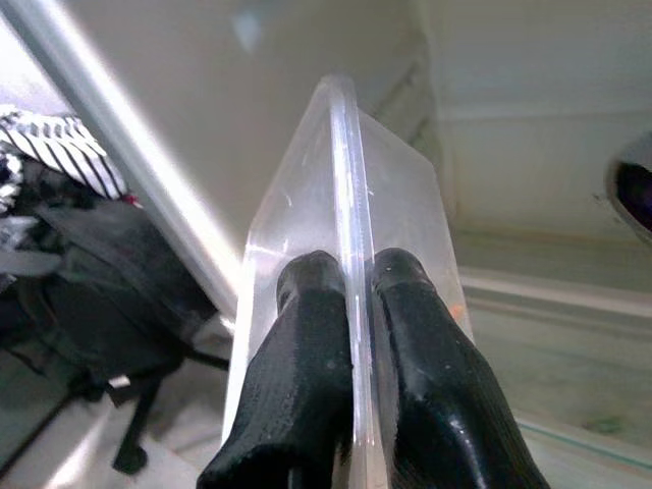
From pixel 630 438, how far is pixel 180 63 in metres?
0.457

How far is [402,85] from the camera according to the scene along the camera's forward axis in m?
0.398

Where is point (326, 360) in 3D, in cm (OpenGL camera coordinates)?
(0.0, -1.7, -6.0)

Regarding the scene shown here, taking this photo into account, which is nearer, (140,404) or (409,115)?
(409,115)

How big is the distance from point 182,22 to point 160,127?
5.5 cm

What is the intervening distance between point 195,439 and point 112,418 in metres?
0.264

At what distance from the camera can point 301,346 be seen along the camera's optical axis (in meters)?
0.061

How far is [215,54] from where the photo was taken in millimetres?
227

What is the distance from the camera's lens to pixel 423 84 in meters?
0.427

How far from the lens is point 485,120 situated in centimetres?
41.8

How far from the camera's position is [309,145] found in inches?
5.58

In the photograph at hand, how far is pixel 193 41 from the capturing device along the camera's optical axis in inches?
8.43

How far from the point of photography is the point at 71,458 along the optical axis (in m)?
0.984

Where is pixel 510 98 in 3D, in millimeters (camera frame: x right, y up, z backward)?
(176, 140, -394)

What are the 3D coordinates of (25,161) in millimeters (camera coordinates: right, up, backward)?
(-537, 146, -724)

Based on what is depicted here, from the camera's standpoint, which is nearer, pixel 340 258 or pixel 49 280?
pixel 340 258

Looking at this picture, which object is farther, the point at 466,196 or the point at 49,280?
the point at 49,280

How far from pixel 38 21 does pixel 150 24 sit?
0.048 meters

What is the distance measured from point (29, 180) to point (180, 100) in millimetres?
676

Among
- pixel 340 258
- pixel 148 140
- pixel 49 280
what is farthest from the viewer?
pixel 49 280

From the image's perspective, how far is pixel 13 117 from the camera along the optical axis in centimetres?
74.7

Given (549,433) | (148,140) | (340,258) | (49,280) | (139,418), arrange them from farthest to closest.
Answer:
(139,418), (49,280), (549,433), (148,140), (340,258)

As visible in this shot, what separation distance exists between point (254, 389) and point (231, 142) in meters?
0.209
